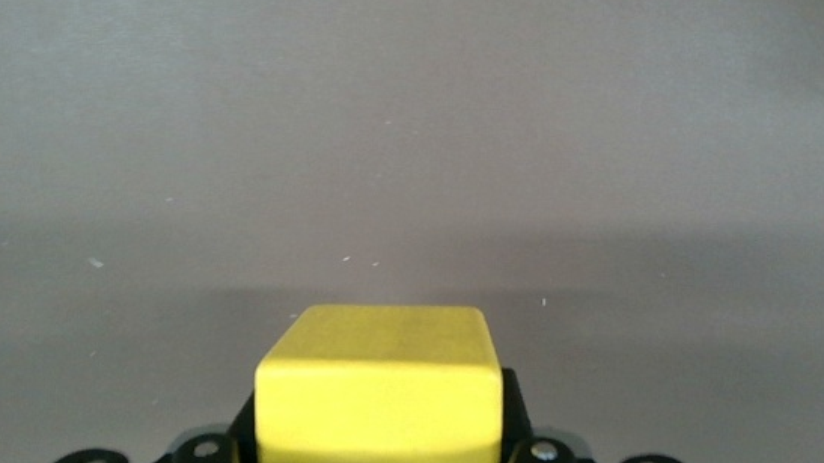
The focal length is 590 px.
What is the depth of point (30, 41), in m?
0.25
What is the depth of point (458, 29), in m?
0.25
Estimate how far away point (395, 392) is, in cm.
11.6
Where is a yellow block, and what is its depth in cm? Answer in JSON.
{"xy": [380, 397], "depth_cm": 11.6}
